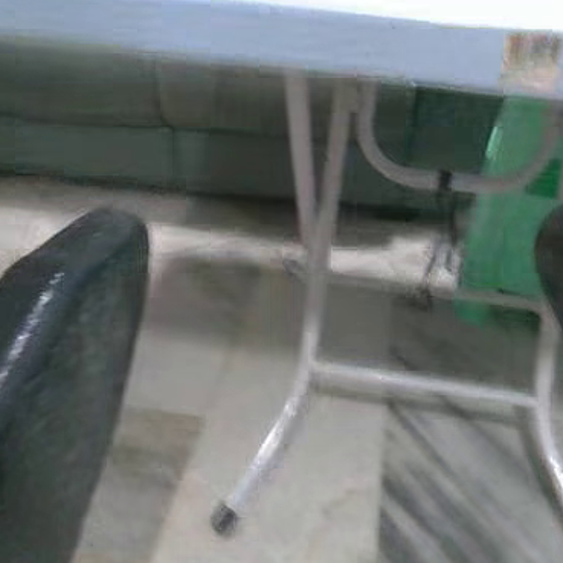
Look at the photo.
Q: Is the breadth of the small sticker seen at x=530, y=61 smaller than 1 cm?
A: No.
Q: Guess how far the small sticker seen at x=530, y=61 is from the lens.
A: 34.9 cm.
